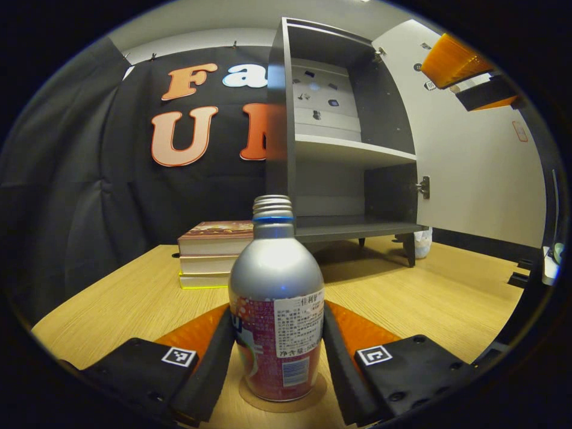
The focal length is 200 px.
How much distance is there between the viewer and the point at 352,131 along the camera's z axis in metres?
0.674

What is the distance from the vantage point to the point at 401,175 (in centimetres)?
48.5

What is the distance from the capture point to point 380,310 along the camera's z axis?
0.279m

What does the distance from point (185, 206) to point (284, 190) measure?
566 mm

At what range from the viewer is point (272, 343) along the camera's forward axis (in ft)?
0.300

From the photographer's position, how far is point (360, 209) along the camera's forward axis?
689mm

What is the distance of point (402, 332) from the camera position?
0.657 ft

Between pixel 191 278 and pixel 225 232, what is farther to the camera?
pixel 225 232

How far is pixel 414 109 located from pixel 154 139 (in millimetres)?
996

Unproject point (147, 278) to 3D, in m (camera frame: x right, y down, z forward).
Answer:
(-0.359, 0.186, 0.389)

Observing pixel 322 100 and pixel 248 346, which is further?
pixel 322 100

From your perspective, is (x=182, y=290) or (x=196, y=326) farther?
(x=182, y=290)

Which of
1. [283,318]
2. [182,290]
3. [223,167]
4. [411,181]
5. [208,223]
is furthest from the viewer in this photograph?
[223,167]

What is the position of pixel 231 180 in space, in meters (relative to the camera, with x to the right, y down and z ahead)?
(-0.222, -0.158, 0.760)

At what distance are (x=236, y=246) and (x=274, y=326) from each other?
0.339 m

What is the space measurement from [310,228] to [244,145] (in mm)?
525

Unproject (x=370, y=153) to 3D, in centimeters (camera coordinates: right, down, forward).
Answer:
(19.6, -16.0, 40.0)

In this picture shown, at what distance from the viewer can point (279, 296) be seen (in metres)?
0.094

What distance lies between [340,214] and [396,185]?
0.238 metres

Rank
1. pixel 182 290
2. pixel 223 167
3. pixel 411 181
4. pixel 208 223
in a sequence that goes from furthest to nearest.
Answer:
pixel 223 167 → pixel 208 223 → pixel 411 181 → pixel 182 290

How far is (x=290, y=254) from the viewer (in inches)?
4.43

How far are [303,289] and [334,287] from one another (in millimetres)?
339

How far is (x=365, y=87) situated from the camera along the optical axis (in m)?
0.572
